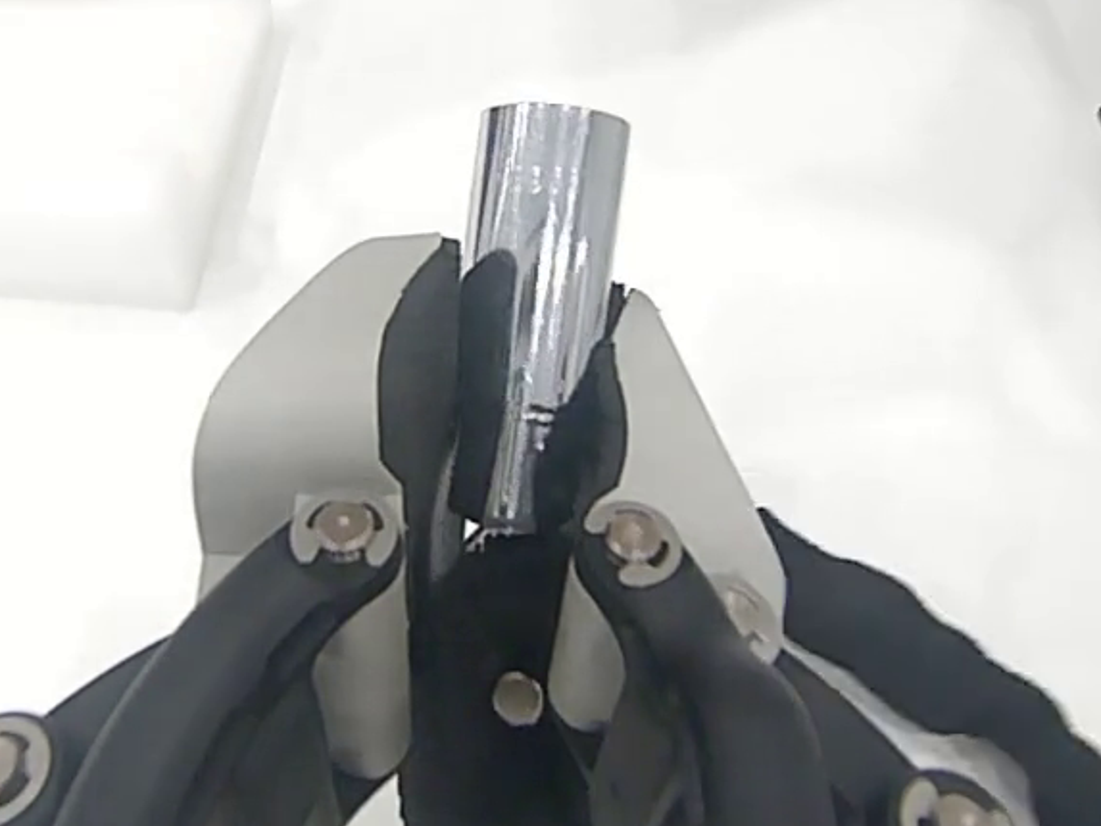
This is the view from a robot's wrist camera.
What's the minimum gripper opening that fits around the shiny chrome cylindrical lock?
0.018 meters.
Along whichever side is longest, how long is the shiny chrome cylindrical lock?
0.053 meters.
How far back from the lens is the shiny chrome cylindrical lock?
0.115 meters.
